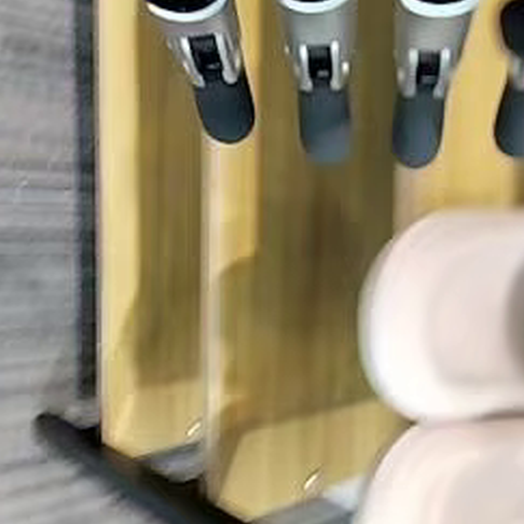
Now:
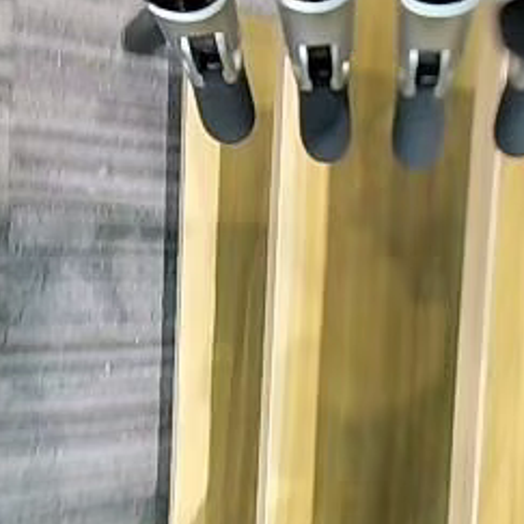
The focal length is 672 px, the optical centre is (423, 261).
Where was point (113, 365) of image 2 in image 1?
[25, 186]
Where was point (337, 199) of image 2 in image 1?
out of view
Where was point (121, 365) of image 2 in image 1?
[34, 187]
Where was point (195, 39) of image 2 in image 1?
on the gripper
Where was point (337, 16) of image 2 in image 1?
on the gripper
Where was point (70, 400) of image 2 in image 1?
out of view
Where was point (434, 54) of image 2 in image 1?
on the gripper
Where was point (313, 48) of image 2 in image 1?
on the gripper
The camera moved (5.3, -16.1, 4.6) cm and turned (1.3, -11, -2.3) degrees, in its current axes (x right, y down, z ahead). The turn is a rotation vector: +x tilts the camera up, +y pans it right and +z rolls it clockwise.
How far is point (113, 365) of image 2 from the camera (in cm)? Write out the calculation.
Same point in image 1: (25, 186)
Lens distortion: small
Corrected for the turn = (25, 186) rotated by (-1.3, 11, 2.3) degrees = (187, 195)
Shift in y = 195 - 365 = -170 px
Pixels from centre = 195 - 261 = -66 px
Depth = (focal length * move down - pixels from centre * move ahead) / shift = (672 * (-16.1) - (-66) * 4.6) / (-170) = (-10819.2 - (-303.6)) / (-170) = -10515.6 / (-170) = 61.9 cm
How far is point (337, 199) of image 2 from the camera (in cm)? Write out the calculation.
Same point in image 1: out of view, so can't triangulate
Depth: about 41.6 cm
